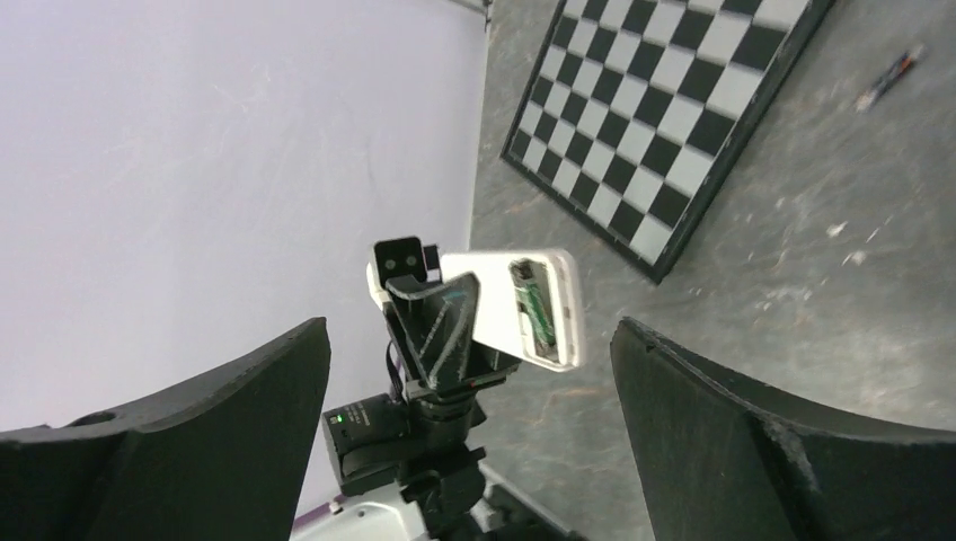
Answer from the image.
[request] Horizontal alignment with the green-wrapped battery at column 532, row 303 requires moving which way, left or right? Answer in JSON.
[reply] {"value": "right"}
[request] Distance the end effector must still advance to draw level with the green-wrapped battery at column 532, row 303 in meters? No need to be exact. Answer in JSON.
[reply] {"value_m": 0.05}
